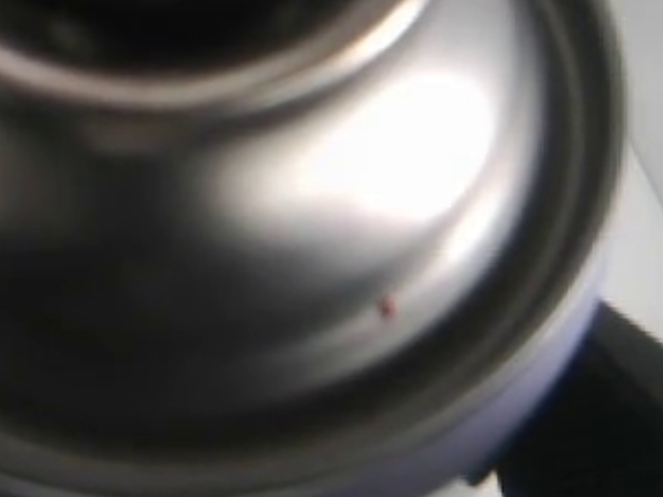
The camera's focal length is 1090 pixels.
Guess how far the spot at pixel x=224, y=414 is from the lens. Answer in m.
It's roughly 0.08 meters from the lens.
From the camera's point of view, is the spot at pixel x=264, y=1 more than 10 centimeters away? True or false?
false
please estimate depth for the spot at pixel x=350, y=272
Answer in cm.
It's roughly 8 centimeters from the lens.
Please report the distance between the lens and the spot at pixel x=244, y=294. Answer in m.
It's 0.07 meters away.
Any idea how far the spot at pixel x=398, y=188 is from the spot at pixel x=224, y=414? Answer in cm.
approx 2 centimeters
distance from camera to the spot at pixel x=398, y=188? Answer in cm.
Approximately 8 centimeters.
